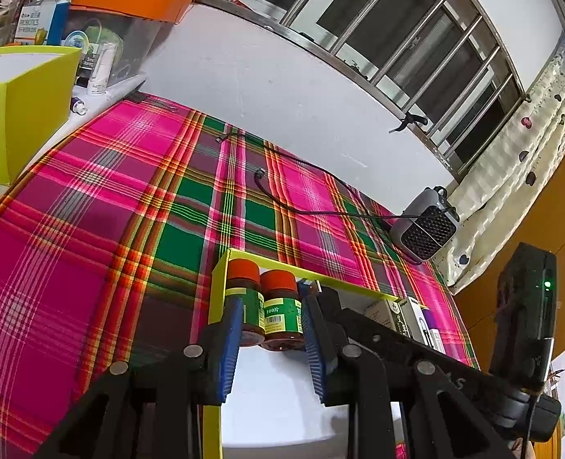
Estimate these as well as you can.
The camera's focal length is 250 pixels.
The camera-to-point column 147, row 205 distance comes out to 19.7 cm.
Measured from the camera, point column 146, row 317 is 13.7 cm away.
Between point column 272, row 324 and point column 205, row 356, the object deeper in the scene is point column 272, row 324.
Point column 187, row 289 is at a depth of 16.9 cm.
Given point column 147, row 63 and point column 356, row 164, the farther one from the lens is point column 356, row 164.
